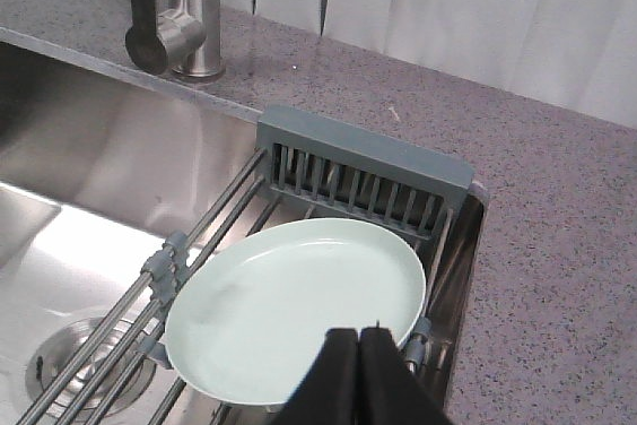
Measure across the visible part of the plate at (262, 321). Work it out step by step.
True span: about 18.3 cm
Edge pixels: (173, 366), (411, 248)
Apparent span = sqrt((411 - 173)^2 + (366 - 248)^2) = 266 px
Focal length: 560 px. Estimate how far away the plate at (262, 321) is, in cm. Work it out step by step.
Depth = focal length * true span / apparent span = 560 * 18.3 / 266 = 38.5 cm
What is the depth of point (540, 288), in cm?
39.9
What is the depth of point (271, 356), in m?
0.380
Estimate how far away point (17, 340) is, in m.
0.540
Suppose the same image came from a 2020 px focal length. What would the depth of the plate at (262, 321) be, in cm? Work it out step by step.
Depth = focal length * true span / apparent span = 2020 * 18.3 / 266 = 139.0 cm
